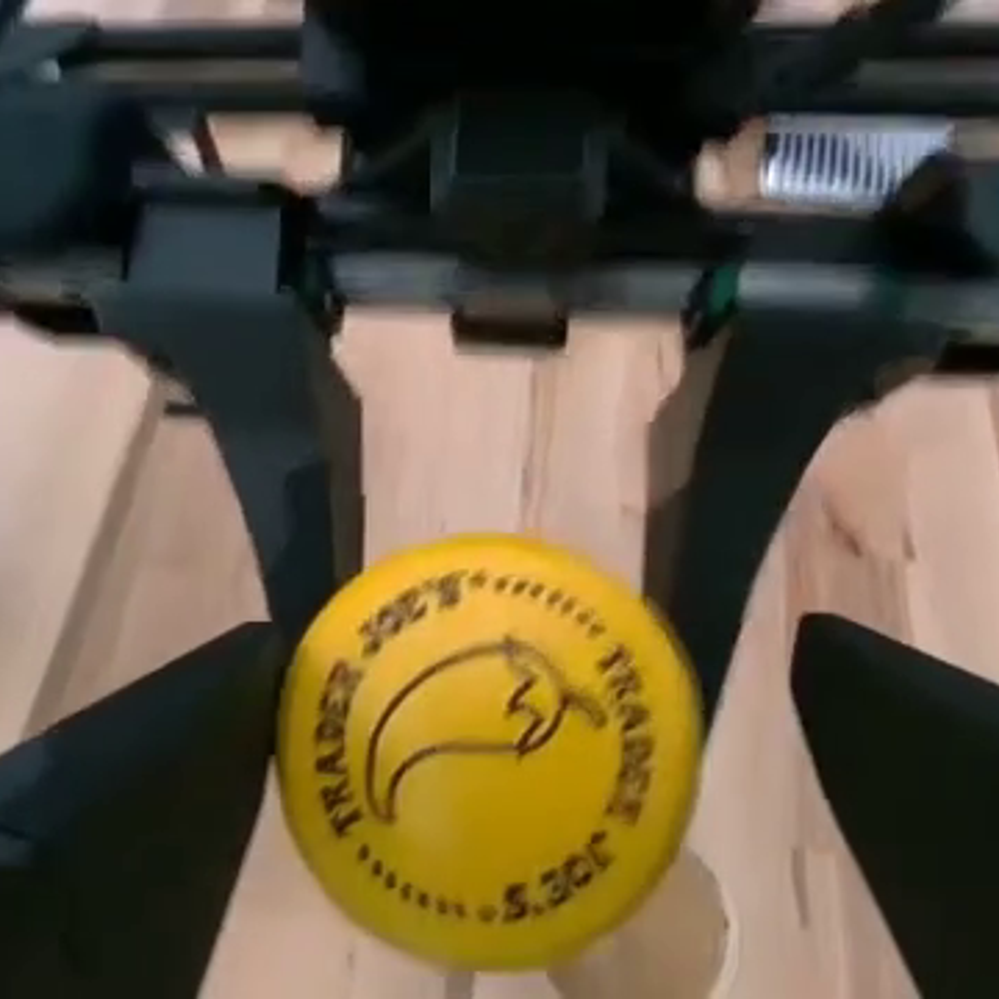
Sideways, where's the yellow lid @ (487, 750) compared to the fingertips? [millimetres] Answer in JSON. Count right as positive.
Answer:
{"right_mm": -8}
So how far away from us is the yellow lid @ (487, 750) in this picture? [millimetres] Answer in JSON.
Answer:
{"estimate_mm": 98}
From the gripper's perspective, how far above or below its aim is the yellow lid @ (487, 750)? [millimetres] Answer in JSON. Use signs: + is down.
Answer:
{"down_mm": 3}
